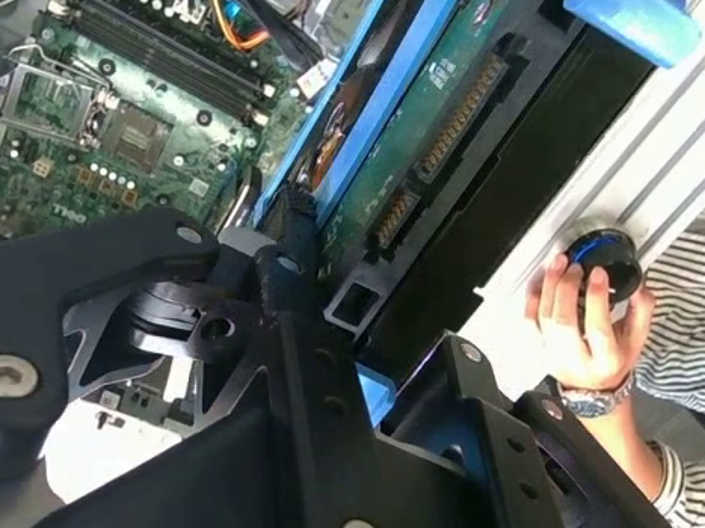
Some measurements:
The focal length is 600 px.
Q1. Check: pixel column 642, row 394 nearer than 420 mm to camera?
A1. no

Q2. Check: pixel column 35, row 138 nearer than 700 mm to camera?
A2. yes

Q3. Check: pixel column 337, row 139 nearer than 100 mm to camera?
A3. no

Q4. Check: pixel column 218, row 180 nearer than 1100 mm to camera?
A4. yes

